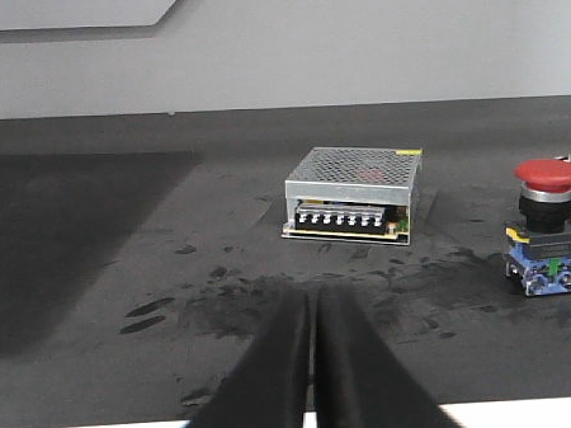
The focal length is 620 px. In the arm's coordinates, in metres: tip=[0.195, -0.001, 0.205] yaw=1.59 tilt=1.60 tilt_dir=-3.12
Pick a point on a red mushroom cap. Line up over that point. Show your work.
Red mushroom cap: pixel (550, 172)
Going straight down, the gripper lands: below the image
Offset right in the image ≈ 0.141 m
Offset up in the image ≈ 0.241 m
Image right, in the arm's axes = (cos(yaw), sin(yaw)) = (cos(1.59), sin(1.59)) = (-0.019, 1.000)
Image up, in the arm's axes = (-sin(yaw), cos(yaw)) = (-1.000, -0.019)
Move = offset right × image right + offset up × image up = 0.141 × (-0.019, 1.000) + 0.241 × (-1.000, -0.019) = (-0.244, 0.136) m
Target = tip + move = (0.195, -0.001) + (-0.244, 0.136) = (-0.049, 0.135) m
Distance to move = √((-0.244)² + 0.136²) = 0.279 m
Already lined up (within 0.02 m)? 0.279 ≥ 0.02, so no
